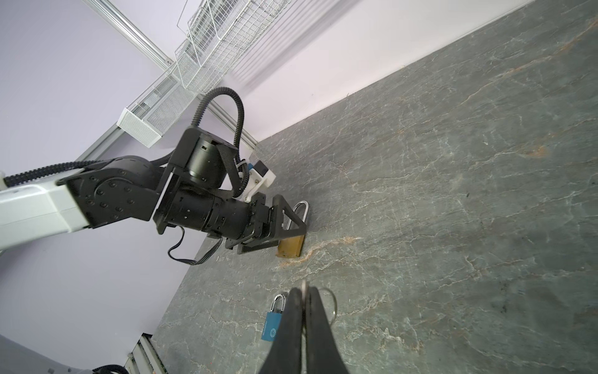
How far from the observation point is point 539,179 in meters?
0.216

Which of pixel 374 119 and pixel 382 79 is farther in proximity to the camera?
pixel 382 79

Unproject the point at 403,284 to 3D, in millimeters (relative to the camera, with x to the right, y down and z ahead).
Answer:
(117, 114, 245)

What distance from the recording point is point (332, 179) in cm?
43.9

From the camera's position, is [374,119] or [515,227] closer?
[515,227]

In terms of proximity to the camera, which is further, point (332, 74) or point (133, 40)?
point (133, 40)

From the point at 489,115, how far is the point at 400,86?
208mm

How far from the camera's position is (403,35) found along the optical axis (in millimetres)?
474

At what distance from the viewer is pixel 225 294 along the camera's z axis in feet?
1.519

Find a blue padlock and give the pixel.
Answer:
[273, 323]

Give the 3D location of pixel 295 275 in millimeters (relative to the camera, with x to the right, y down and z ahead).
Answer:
(-11, 153, 359)

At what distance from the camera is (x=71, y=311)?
531mm

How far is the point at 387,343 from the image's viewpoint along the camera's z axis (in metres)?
0.224

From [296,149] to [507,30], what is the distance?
1.576ft

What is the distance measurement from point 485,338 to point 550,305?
0.179 ft

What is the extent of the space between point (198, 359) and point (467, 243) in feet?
1.617

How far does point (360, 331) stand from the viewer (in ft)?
0.811

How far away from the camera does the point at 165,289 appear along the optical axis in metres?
0.663
